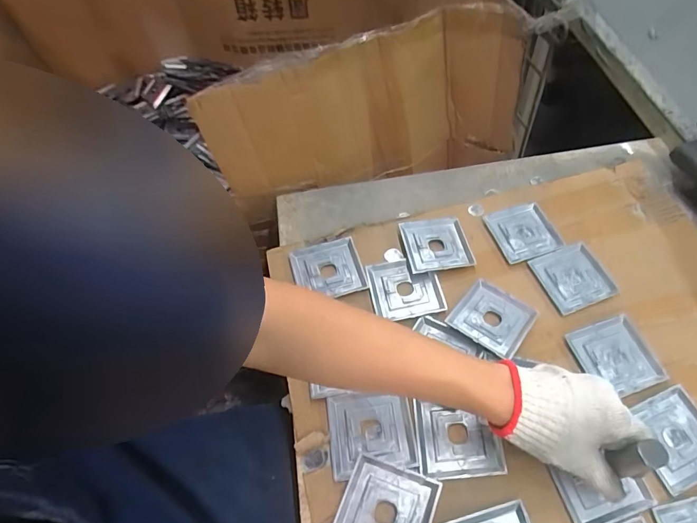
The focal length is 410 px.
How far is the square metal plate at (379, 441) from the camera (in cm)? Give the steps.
Endpoints: (329, 443), (417, 443)
Real span ≈ 9.7 cm
Span in pixels = 417 − 329 = 88 px
Depth = focal length × real span / span in pixels = 410 × 9.7 / 88 = 45.2 cm
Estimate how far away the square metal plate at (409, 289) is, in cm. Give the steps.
Endpoints: (370, 296), (439, 282)
Real span ≈ 9.5 cm
Span in pixels = √((439 − 370)² + (296 − 282)²) = 70 px
Depth = focal length × real span / span in pixels = 410 × 9.5 / 70 = 55.6 cm
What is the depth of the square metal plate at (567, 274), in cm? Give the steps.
Endpoints: (555, 250), (591, 305)
Real span ≈ 9.1 cm
Span in pixels = √((591 − 555)² + (305 − 250)²) = 66 px
Depth = focal length × real span / span in pixels = 410 × 9.1 / 66 = 56.5 cm
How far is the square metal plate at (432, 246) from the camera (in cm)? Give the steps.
Endpoints: (404, 247), (466, 239)
Real span ≈ 9.0 cm
Span in pixels = √((466 − 404)² + (247 − 239)²) = 63 px
Depth = focal length × real span / span in pixels = 410 × 9.0 / 63 = 58.6 cm
